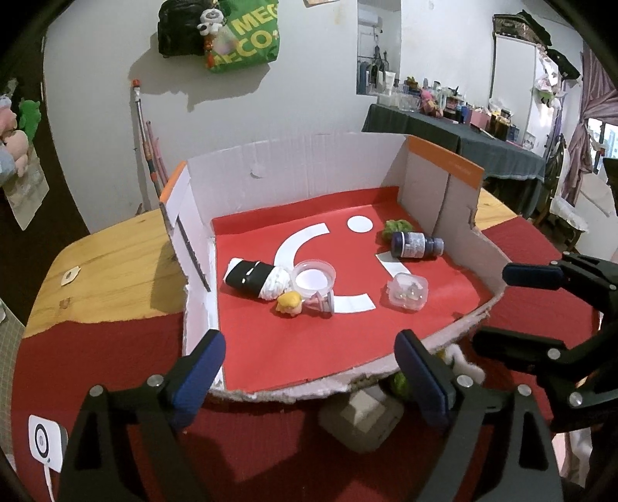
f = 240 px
[request] Report x, y, z in cm for the dark blue bottle, relative to the camera, with axes x right, y down, z forward.
[reply] (11.4, -2.3, 23.5)
[request] What translation vector, in cm, points from the camera to the small yellow-haired figurine? Axes: x right, y down, z forward.
[reply] (-1.7, 3.1, 19.6)
